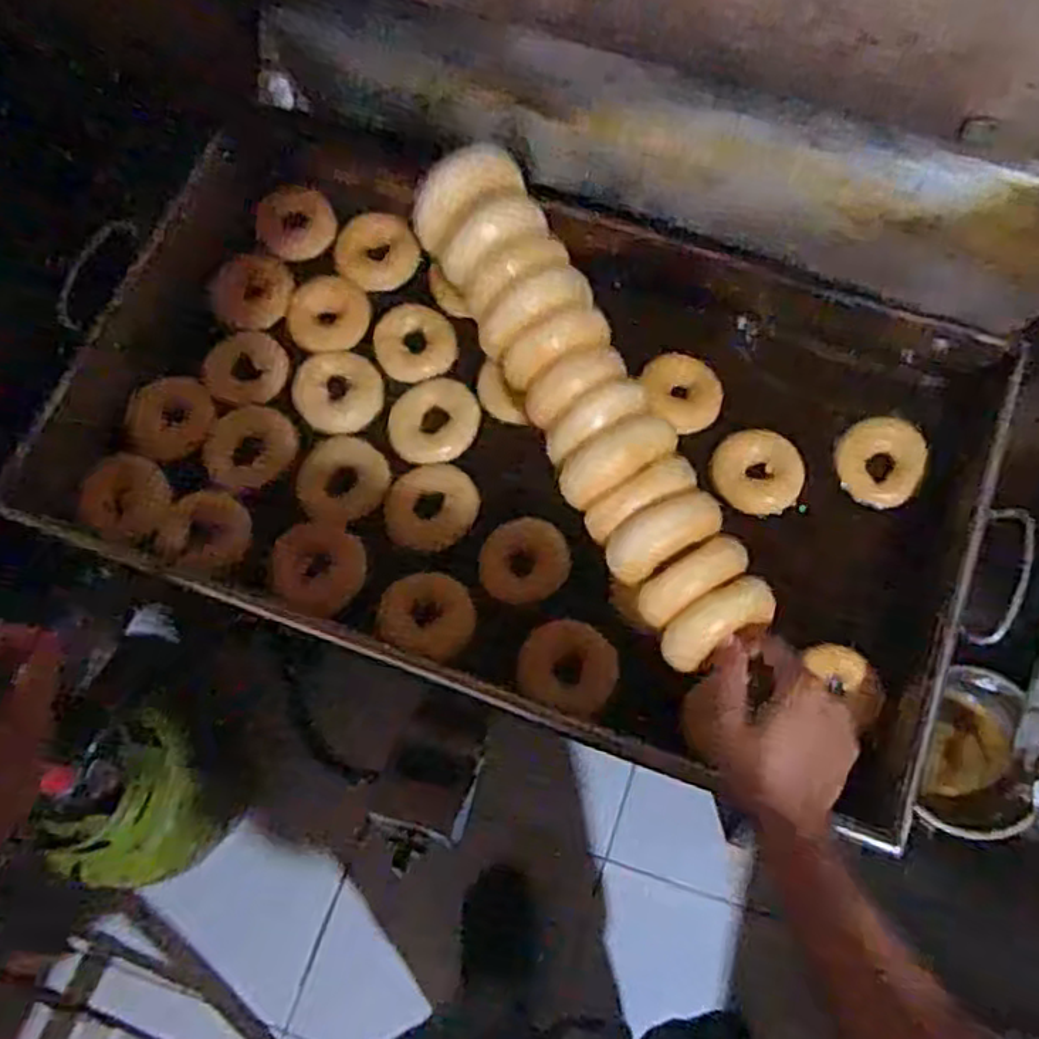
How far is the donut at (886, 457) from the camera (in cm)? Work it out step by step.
Edges: (832, 459), (928, 459)
Physical span ~ 9.6 cm
Apparent span = 928 - 832 = 96 px
Focal length ~ 920 px
Depth = focal length * physical span / apparent span = 920 * 9.6 / 96 = 92.0 cm
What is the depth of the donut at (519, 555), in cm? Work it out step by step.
Edges: (478, 561), (571, 561)
Physical span ~ 9.1 cm
Apparent span = 571 - 478 = 93 px
Depth = focal length * physical span / apparent span = 920 * 9.1 / 93 = 90.0 cm
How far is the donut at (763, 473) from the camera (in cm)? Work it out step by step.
Edges: (709, 473), (805, 473)
Physical span ~ 9.6 cm
Apparent span = 805 - 709 = 96 px
Depth = focal length * physical span / apparent span = 920 * 9.6 / 96 = 92.0 cm
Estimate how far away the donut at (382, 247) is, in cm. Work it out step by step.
Edges: (332, 253), (421, 253)
Physical span ~ 9.8 cm
Apparent span = 421 - 332 = 89 px
Depth = focal length * physical span / apparent span = 920 * 9.8 / 89 = 101.3 cm
